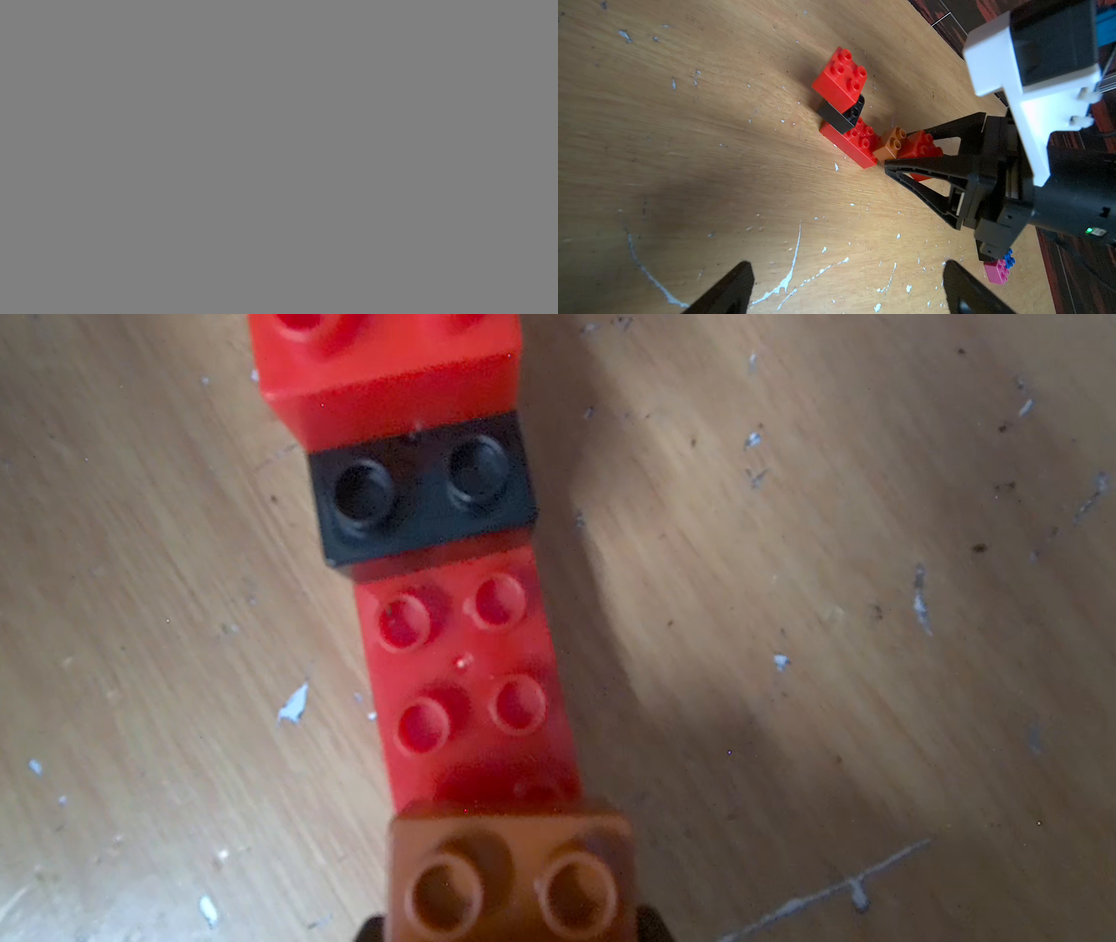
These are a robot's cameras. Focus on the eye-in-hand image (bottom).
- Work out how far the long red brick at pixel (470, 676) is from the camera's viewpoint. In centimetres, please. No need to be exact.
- About 9 cm
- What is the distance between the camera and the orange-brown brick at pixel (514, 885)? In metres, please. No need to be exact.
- About 0.07 m
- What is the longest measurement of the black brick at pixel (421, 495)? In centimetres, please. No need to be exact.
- About 3 cm
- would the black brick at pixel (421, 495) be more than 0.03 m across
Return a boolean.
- False
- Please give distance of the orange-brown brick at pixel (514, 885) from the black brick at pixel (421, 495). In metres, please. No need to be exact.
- About 0.05 m
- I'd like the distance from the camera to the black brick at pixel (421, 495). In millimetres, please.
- About 91 mm
